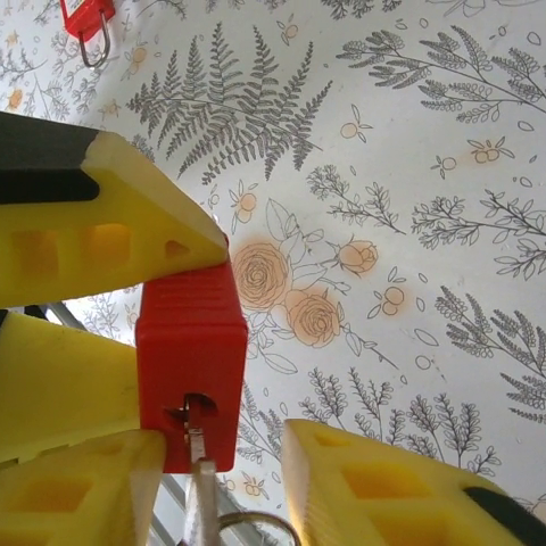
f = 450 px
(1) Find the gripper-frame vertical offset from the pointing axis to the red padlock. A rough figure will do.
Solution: Up 3 centimeters.
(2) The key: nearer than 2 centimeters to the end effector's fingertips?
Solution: Yes.
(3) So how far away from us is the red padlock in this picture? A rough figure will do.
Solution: Approx. 8 centimeters.
